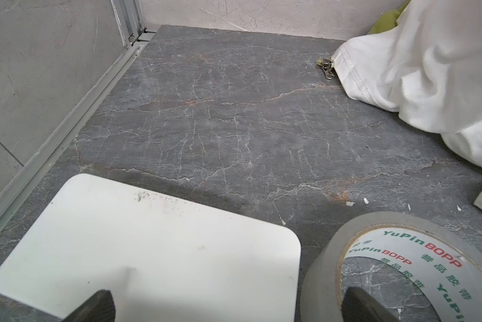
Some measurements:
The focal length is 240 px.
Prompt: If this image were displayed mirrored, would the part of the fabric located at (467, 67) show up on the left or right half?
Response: left

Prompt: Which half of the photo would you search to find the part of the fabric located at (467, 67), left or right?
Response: right

